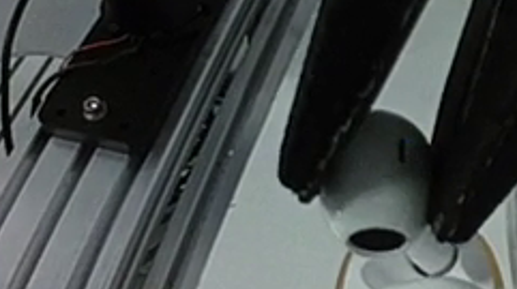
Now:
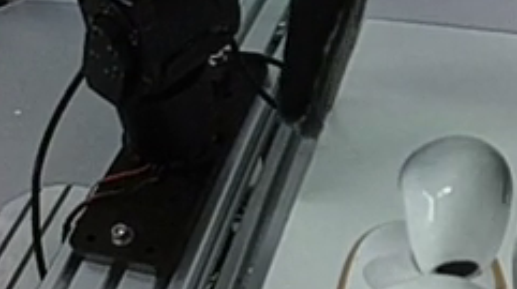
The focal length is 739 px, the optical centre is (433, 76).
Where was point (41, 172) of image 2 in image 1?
[13, 41]
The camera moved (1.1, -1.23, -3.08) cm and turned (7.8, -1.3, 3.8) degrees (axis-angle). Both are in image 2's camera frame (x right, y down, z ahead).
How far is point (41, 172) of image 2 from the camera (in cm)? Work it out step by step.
In image 1: (13, 41)
Lens distortion: too large to triangulate
Depth ≈ 45.2 cm
